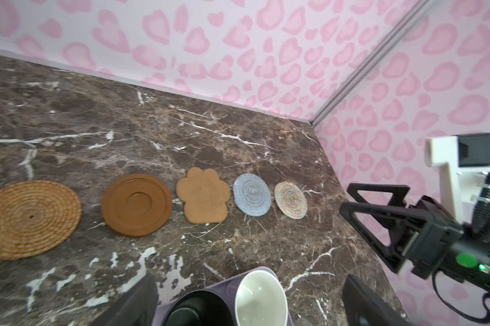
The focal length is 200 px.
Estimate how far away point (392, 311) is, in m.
0.07
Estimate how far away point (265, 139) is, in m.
0.62
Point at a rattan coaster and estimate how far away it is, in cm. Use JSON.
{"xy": [25, 219], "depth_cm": 26.7}
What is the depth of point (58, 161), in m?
0.32
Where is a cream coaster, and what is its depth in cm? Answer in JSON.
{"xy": [290, 200], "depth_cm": 52.7}
